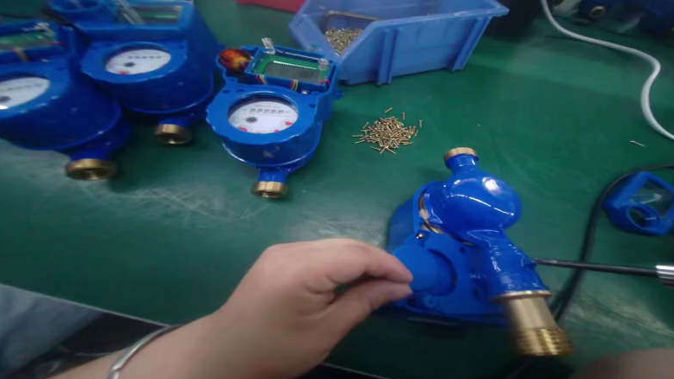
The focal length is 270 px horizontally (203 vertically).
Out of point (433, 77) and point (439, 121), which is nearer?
point (439, 121)

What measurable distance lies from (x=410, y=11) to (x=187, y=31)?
33.4 centimetres

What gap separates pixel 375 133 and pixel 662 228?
365 millimetres

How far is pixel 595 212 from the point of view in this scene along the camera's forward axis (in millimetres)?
281

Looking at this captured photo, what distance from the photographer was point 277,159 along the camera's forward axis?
11.04 inches

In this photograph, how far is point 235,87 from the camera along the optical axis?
0.251m

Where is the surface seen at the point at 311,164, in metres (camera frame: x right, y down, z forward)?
(-0.028, -0.040, 0.336)

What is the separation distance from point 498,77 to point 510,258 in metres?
0.432

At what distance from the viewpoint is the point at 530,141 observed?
12.99 inches

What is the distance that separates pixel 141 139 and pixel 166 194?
9.1 cm

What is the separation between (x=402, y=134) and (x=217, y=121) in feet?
0.682

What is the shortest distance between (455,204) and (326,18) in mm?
408

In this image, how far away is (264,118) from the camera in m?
0.257

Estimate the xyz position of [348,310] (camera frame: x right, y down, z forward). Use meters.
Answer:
(0.007, 0.077, 0.147)

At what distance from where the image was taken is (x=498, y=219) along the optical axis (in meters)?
0.198

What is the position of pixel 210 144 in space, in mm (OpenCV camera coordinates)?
(-142, -71, 346)

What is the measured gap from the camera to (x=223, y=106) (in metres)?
0.240

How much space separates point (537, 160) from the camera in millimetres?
318

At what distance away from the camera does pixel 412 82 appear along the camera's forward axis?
15.53 inches
